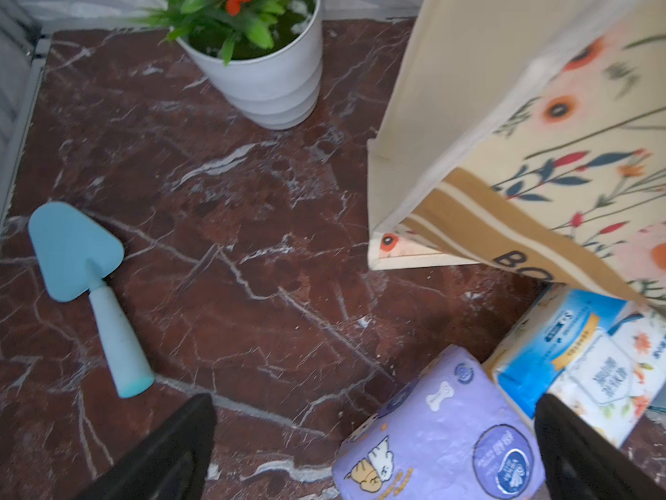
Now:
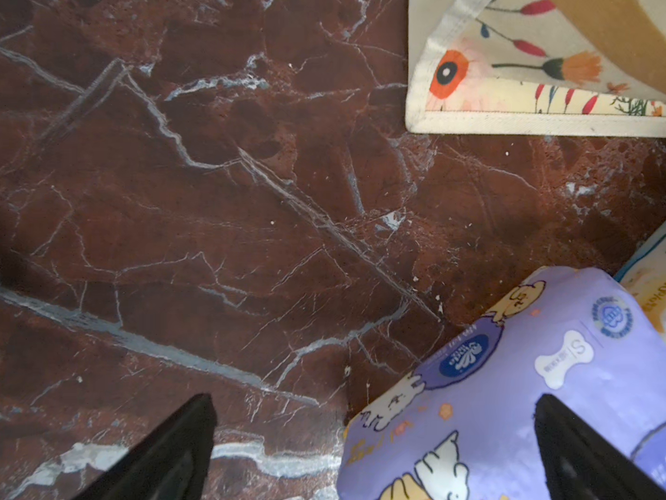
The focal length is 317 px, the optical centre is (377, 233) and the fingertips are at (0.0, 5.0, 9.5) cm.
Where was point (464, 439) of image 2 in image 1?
[392, 439]
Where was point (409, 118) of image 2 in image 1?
[370, 263]
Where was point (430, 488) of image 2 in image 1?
[374, 465]
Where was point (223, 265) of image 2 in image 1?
[270, 354]
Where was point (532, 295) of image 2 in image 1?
[435, 363]
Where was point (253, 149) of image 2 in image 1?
[286, 286]
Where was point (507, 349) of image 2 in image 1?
[414, 392]
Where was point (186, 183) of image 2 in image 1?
[250, 308]
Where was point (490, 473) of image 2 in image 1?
[403, 456]
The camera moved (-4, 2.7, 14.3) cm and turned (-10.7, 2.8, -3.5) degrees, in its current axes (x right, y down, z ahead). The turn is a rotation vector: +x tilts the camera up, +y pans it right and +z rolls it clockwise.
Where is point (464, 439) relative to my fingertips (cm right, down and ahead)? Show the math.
In image 1: (392, 439)
Lens distortion: small
With the camera's turn undone = (392, 439) rotated by (10.7, -2.8, 3.5) degrees = (366, 363)
Shift in x = 366 − 464 = -98 px
Pixels from centre = 366 − 377 = -11 px
Depth = (focal length × move right − pixels from centre × move ahead) ÷ shift = (317 × (-4) − (-11) × 14.3) ÷ (-98) = (-1268 − (-157.3)) ÷ (-98) = -1110.7 ÷ (-98) = 11.3 cm
Right of the camera ≈ 3.1 cm
Down from the camera ≈ 6.9 cm
Offset = (right, down, depth) − fingertips = (3.1, 6.9, 11.3) − (0.0, 5.0, 9.5) = (3.1, 1.9, 1.8) cm
Would the fingertips close on that exact spot? no
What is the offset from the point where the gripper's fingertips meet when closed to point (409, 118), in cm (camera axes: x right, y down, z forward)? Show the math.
In image 1: (370, 263)
Lens distortion: small, but non-square pixels can throw off triangulation
Depth by eye ≈ 17.6 cm
Right of the camera ≈ 1.8 cm
Down from the camera ≈ -6.0 cm
Offset = (right, down, depth) − fingertips = (1.8, -6.0, 17.6) − (0.0, 5.0, 9.5) = (1.8, -11.0, 8.1) cm
Would the fingertips close on that exact spot? no
